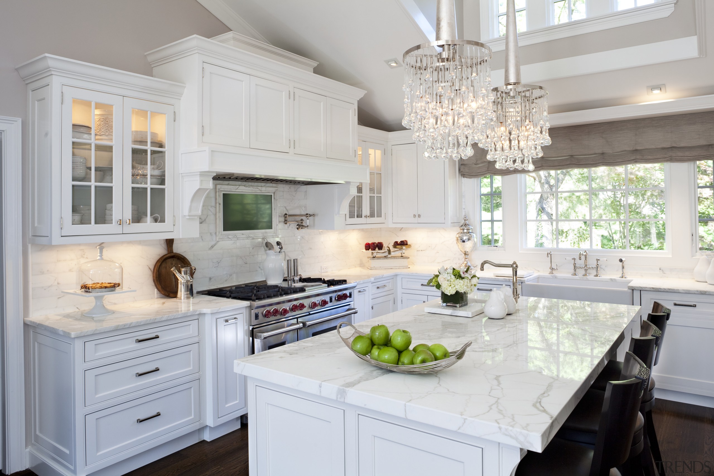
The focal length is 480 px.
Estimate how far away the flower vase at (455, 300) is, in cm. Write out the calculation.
Edges: (440, 298), (467, 299)
Actual span ≈ 16.3 cm
Span in pixels = √((467 − 440)² + (299 − 298)²) = 27 px
Depth = focal length × actual span / span in pixels = 480 × 16.3 / 27 = 289.8 cm
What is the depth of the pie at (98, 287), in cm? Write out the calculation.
Edges: (80, 287), (120, 285)
Actual span ≈ 24.9 cm
Span in pixels = √((120 − 80)² + (287 − 285)²) = 40 px
Depth = focal length × actual span / span in pixels = 480 × 24.9 / 40 = 298.8 cm
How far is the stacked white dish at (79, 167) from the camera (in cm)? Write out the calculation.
Edges: (79, 156), (79, 181)
Actual span ≈ 15.3 cm
Span in pixels = 181 − 156 = 25 px
Depth = focal length × actual span / span in pixels = 480 × 15.3 / 25 = 293.8 cm
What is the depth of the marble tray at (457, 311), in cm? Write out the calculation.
Edges: (424, 311), (483, 309)
Actual span ≈ 34.0 cm
Span in pixels = √((483 − 424)² + (311 − 309)²) = 59 px
Depth = focal length × actual span / span in pixels = 480 × 34.0 / 59 = 276.6 cm
